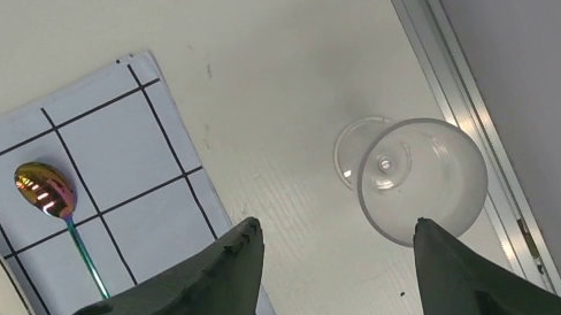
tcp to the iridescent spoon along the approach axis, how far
That'd be 0.140 metres.

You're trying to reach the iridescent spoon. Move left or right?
From what I can see, left.

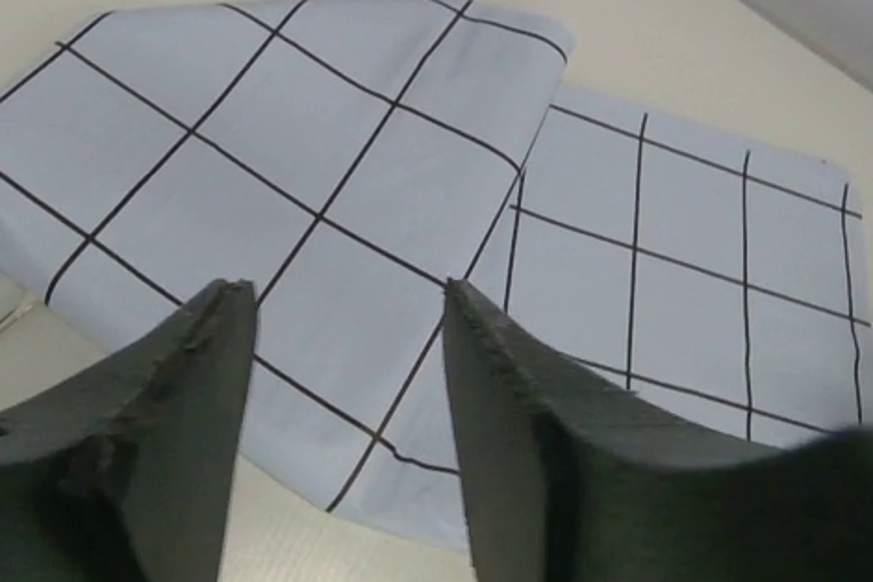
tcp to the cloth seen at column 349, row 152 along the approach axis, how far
That'd be 0.216 metres.

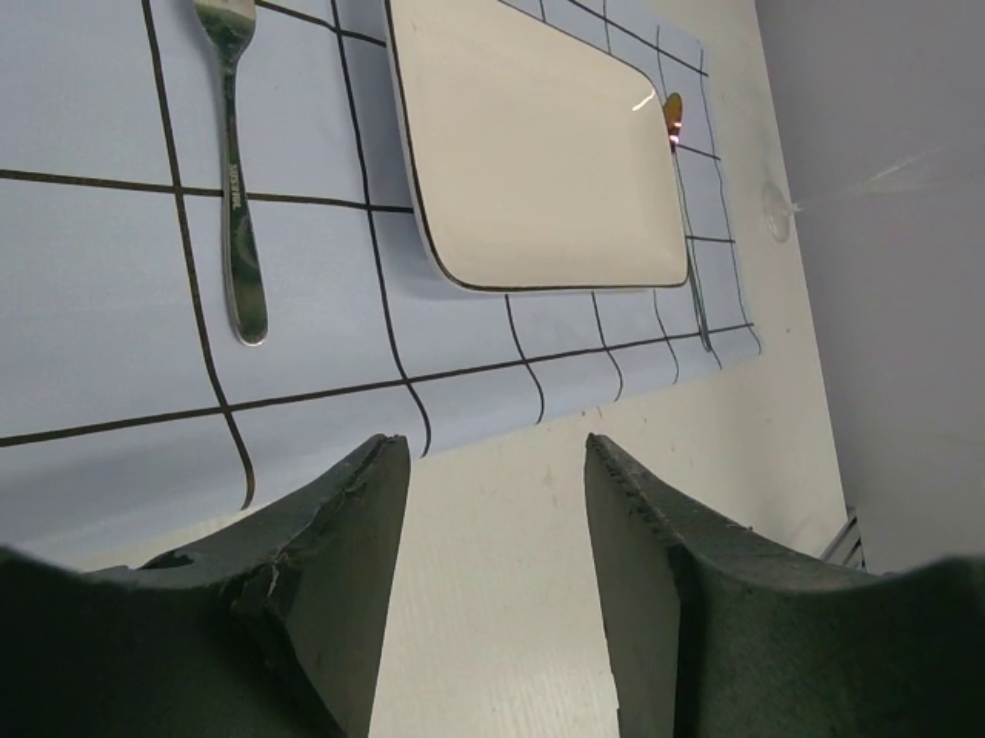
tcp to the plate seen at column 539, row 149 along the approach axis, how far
That'd be 0.247 metres.

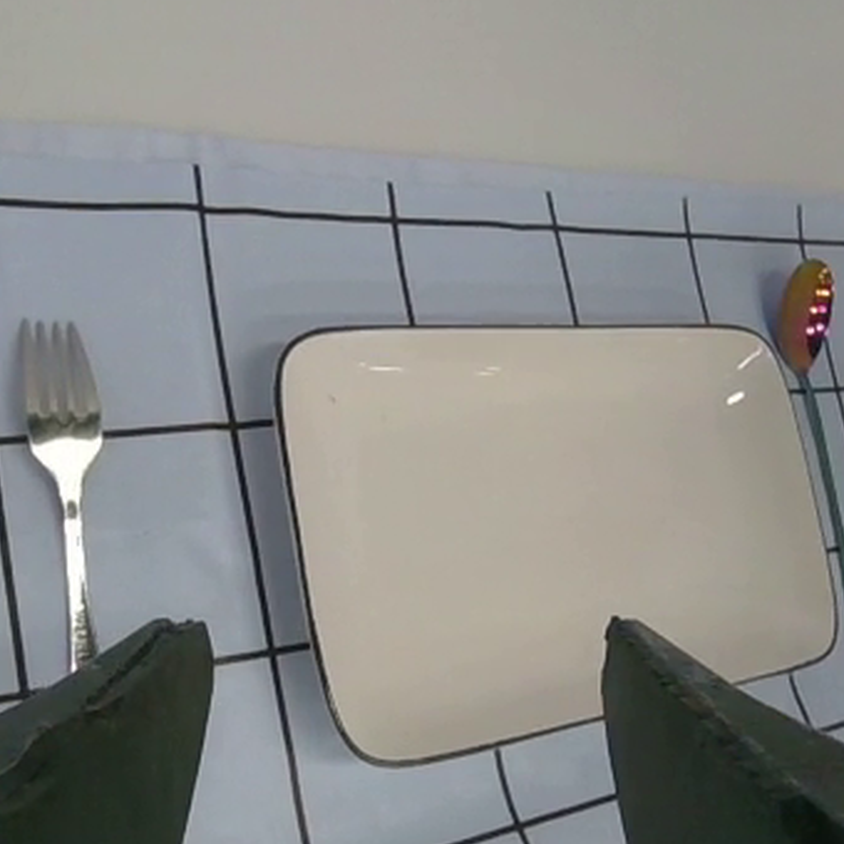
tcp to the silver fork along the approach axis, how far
That'd be 0.159 metres.

